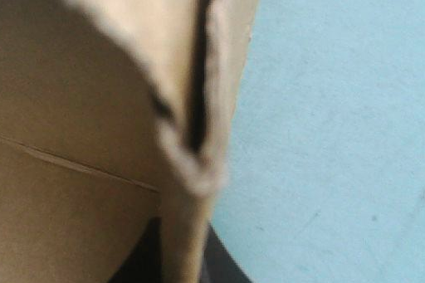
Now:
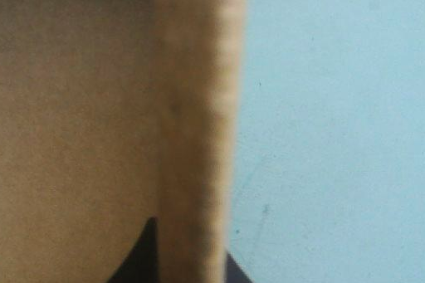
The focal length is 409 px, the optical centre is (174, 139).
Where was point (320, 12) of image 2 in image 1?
out of view
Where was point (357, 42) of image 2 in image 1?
out of view
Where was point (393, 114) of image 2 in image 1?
out of view
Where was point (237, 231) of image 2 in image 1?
[375, 222]
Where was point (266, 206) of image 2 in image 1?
out of view
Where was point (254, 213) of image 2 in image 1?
[407, 200]
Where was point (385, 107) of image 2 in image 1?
out of view
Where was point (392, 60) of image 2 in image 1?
out of view
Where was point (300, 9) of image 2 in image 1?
out of view
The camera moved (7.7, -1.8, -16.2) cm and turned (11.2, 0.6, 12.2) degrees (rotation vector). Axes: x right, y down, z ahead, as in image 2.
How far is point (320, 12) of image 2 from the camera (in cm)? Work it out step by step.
Match in image 1: out of view, so can't triangulate
Depth ≈ 51.1 cm
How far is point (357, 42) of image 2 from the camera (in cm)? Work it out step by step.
Match in image 1: out of view, so can't triangulate
Depth ≈ 49.2 cm
